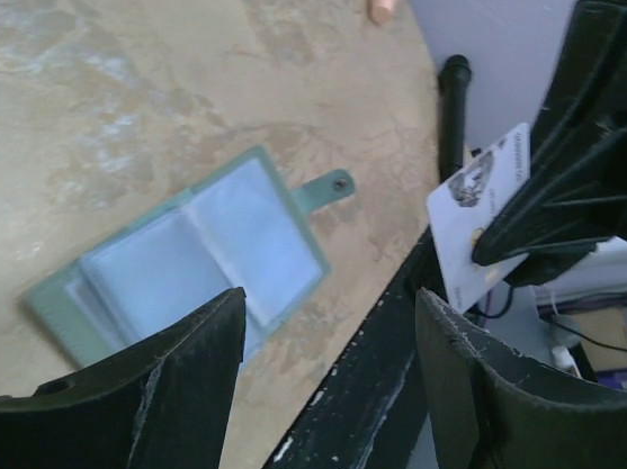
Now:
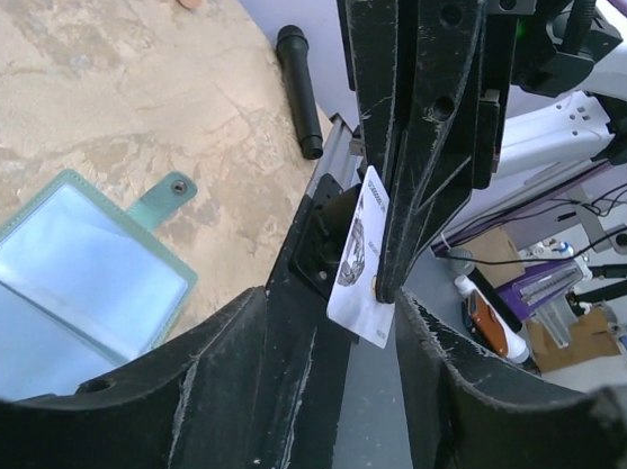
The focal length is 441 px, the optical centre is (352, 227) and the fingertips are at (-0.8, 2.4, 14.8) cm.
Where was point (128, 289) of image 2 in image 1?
[276, 262]
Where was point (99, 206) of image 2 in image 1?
[274, 183]
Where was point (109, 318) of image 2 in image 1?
[256, 283]
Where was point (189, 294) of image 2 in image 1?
[320, 283]
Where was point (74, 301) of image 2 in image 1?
[235, 260]
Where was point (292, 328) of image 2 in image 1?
[393, 344]
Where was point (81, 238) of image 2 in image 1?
[252, 207]
